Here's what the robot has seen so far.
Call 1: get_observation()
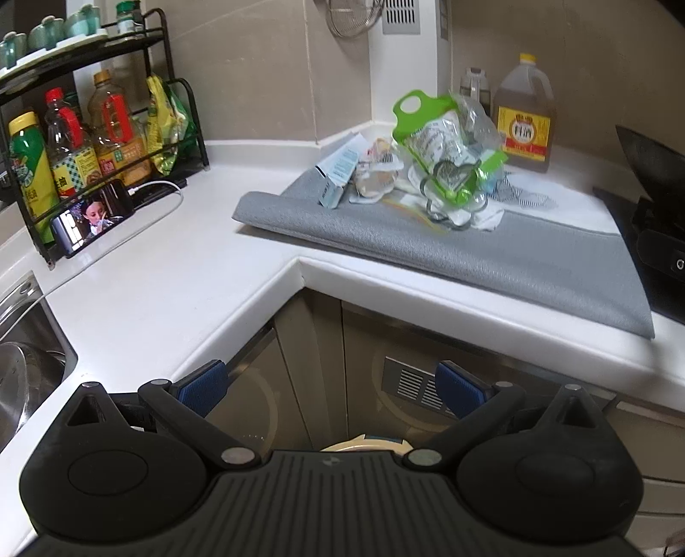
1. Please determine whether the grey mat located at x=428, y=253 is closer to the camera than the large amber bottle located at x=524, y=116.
Yes.
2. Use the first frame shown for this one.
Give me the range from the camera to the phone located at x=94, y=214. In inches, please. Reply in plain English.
It's about 17.1 inches away.
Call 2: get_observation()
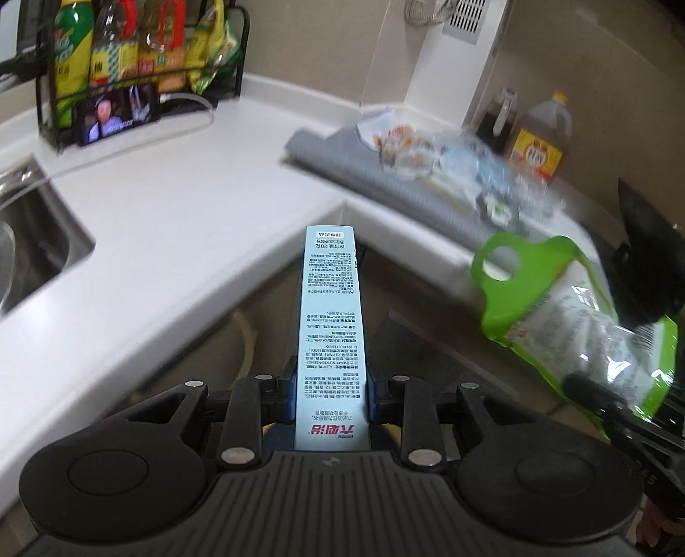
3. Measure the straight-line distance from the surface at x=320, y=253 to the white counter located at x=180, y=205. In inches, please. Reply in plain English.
7.9 inches or so.
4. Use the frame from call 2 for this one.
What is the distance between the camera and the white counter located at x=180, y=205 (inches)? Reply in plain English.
Around 11.3 inches.
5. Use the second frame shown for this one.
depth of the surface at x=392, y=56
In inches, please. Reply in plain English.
The camera is 19.1 inches from the surface at x=392, y=56.
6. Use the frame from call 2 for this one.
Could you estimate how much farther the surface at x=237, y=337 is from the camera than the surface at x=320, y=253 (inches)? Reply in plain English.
Around 5.9 inches deeper.
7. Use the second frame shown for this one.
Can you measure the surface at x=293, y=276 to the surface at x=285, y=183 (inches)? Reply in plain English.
Close to 4.3 inches.
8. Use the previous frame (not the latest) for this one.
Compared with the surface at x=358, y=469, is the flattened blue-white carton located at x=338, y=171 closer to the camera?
No.
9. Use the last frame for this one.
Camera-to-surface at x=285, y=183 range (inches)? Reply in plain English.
Around 14.1 inches.
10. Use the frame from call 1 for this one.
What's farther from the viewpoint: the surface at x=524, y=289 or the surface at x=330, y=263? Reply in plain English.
That's the surface at x=330, y=263.
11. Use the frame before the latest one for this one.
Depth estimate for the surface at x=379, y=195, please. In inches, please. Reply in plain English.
It's roughly 16.5 inches from the lens.
